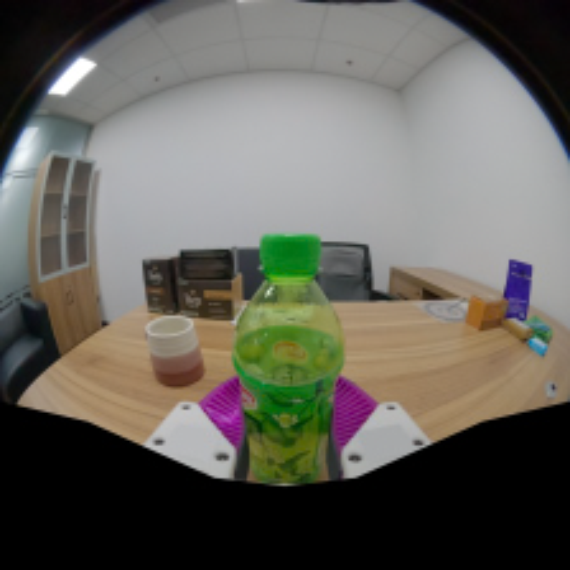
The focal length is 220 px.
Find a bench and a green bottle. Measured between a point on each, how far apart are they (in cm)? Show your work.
Bench: pixel (421, 344), depth ≈ 37.7 cm
Green bottle: pixel (288, 357), depth ≈ 8.5 cm
Gap in the image plane ≈ 28.7 cm
Depth gap = 37.7 - 8.5 = 29.2 cm
Straight-line distance = √(gap in the image plane² + depth gap²) = √(28.7² + 29.2²) = 40.9 cm
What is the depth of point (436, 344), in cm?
36.6
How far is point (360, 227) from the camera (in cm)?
162.5
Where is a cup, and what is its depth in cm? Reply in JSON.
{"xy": [174, 349], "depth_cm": 25.4}
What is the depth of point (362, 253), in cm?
135.7
